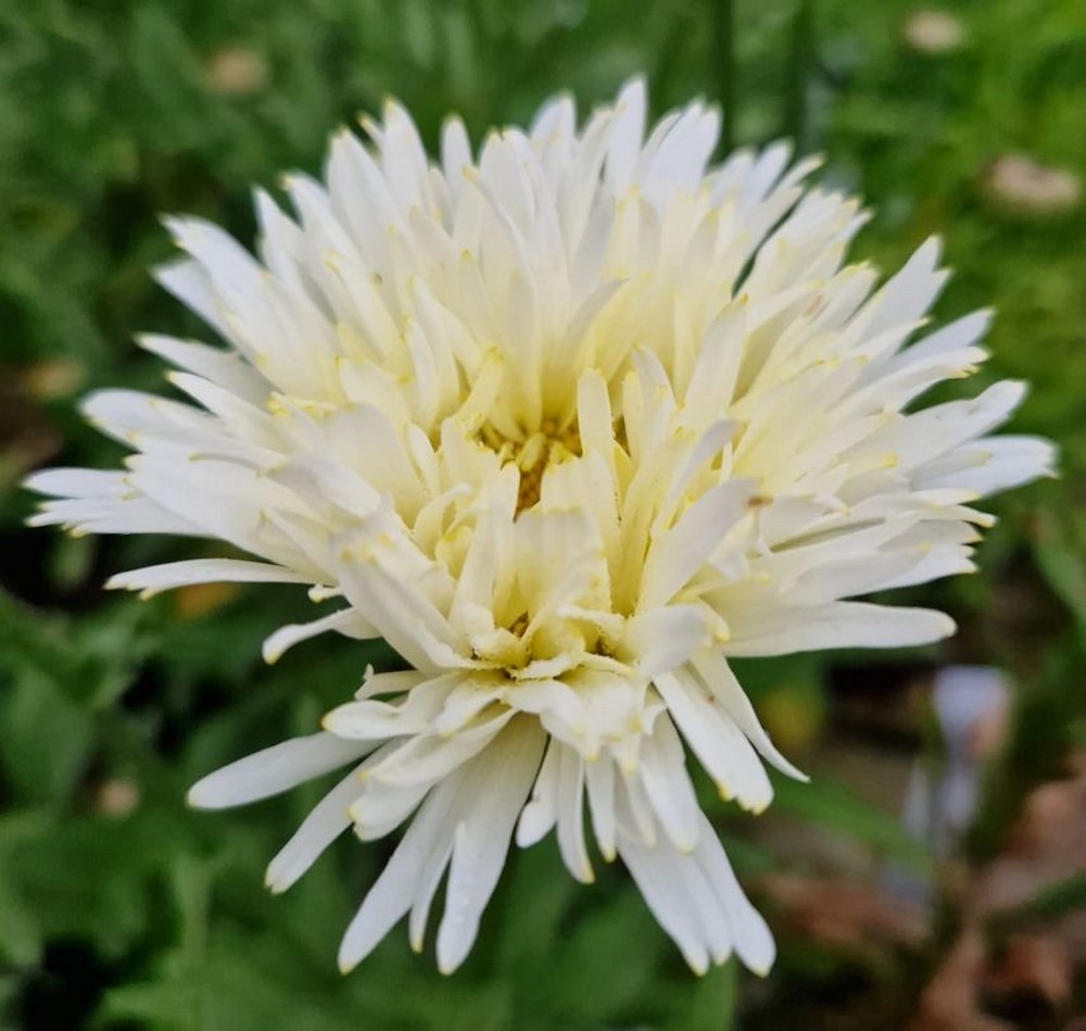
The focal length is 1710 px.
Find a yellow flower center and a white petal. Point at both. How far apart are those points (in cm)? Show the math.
Yellow flower center: at (534, 455), depth ≈ 16.7 cm
White petal: at (203, 576), depth ≈ 14.1 cm
Difference across the image ≈ 2.9 cm
Depth difference = 16.7 - 14.1 = 2.6 cm
Distance = √(difference across the image² + depth difference²) = √(2.9² + 2.6²) = 3.9 cm
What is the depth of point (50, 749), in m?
0.208
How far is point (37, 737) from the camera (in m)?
0.208
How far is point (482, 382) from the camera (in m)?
0.156
